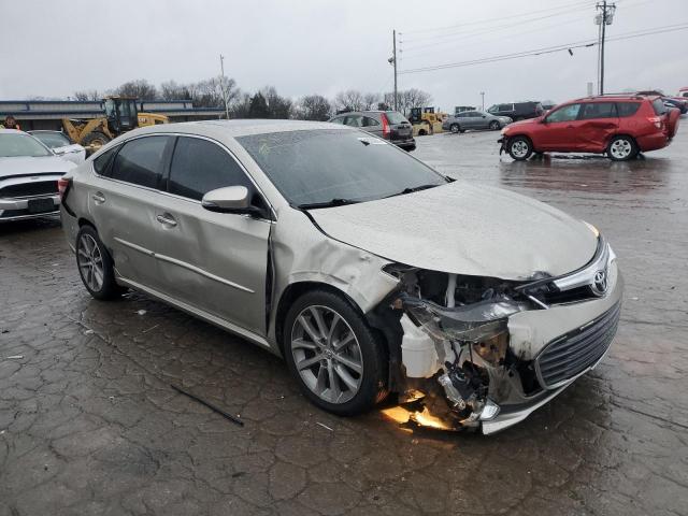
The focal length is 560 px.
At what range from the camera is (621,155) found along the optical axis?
48.8 feet

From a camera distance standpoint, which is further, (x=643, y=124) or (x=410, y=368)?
(x=643, y=124)

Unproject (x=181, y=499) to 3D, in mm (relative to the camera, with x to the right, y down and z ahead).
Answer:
(-758, 1124, 2623)

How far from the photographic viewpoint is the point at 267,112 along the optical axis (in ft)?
241

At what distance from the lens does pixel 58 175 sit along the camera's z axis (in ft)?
30.5

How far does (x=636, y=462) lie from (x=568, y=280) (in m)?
0.94

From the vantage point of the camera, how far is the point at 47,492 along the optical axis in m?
2.70

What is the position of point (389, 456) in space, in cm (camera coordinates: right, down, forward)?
(23, 101, 288)

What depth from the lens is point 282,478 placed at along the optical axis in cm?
275

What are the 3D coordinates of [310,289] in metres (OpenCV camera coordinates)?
(-0.19, 0.18, 3.21)

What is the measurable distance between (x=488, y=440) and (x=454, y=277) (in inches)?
35.5

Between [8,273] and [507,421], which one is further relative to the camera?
[8,273]

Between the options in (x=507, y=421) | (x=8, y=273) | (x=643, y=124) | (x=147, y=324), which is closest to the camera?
(x=507, y=421)

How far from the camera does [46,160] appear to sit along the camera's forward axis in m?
9.75

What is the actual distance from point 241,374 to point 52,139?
580 inches

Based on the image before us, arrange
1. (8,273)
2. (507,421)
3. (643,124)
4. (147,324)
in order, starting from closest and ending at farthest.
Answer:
(507,421) < (147,324) < (8,273) < (643,124)

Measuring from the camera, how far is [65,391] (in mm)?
3672

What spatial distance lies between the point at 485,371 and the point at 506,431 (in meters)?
0.52

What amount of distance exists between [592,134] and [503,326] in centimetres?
1407

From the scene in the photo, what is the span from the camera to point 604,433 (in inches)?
118

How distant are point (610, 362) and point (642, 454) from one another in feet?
3.38

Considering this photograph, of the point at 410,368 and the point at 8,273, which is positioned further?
the point at 8,273

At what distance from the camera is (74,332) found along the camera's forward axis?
467cm
